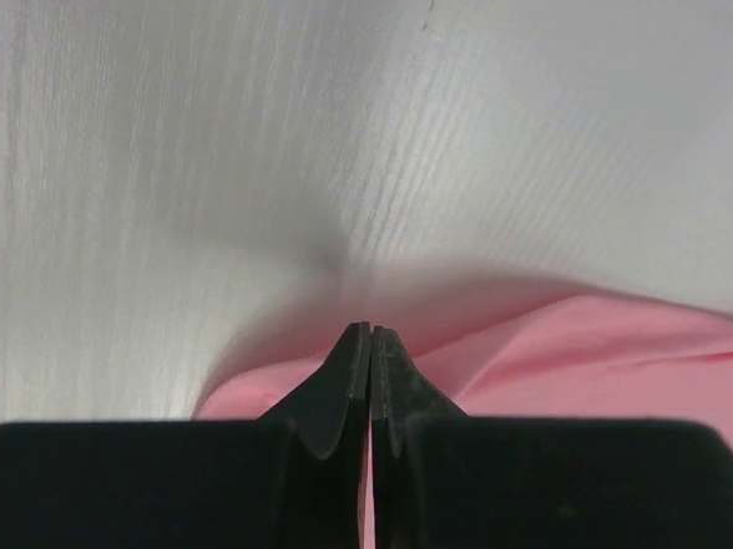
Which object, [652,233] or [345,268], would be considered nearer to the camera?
[345,268]

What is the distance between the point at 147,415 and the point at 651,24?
0.187m

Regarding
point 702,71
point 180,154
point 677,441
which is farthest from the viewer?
point 702,71

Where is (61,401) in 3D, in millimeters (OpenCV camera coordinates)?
(-92, 38, 163)

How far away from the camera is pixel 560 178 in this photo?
0.526ft

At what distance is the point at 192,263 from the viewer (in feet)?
0.485

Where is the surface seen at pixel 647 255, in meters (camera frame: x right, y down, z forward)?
(0.100, -0.007, 0.187)

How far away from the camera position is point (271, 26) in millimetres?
120

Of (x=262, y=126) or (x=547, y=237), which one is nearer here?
(x=262, y=126)

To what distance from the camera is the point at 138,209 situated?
136mm

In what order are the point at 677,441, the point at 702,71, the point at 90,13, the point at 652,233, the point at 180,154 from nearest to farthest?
the point at 677,441
the point at 90,13
the point at 180,154
the point at 702,71
the point at 652,233

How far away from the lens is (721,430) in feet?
0.875

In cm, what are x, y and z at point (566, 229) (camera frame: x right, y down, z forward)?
(6.5, -1.5, 17.2)

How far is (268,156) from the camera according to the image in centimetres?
13.6

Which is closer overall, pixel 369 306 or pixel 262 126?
pixel 262 126

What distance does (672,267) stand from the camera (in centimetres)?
19.4

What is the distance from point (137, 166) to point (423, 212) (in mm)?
76

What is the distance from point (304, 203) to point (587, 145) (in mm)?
84

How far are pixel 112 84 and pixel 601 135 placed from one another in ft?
0.427

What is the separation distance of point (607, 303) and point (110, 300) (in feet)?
0.539

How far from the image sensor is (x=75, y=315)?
14.9cm

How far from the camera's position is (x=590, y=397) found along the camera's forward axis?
22.4cm

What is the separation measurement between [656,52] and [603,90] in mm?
17
